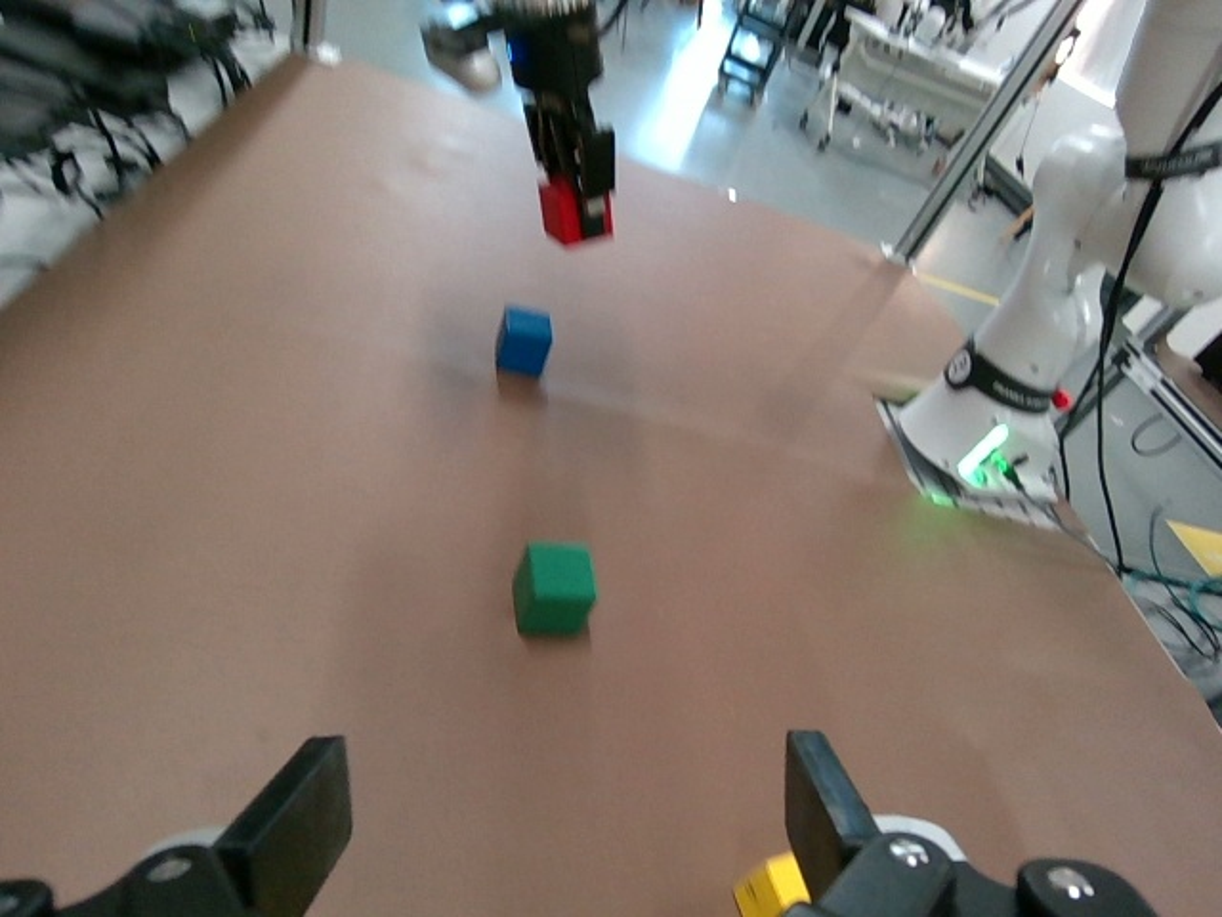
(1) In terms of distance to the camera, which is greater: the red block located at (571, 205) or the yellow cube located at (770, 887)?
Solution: red block
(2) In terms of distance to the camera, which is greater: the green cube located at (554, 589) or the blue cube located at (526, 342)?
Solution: blue cube
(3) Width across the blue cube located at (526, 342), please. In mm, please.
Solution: 58
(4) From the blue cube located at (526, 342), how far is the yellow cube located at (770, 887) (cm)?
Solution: 54.2
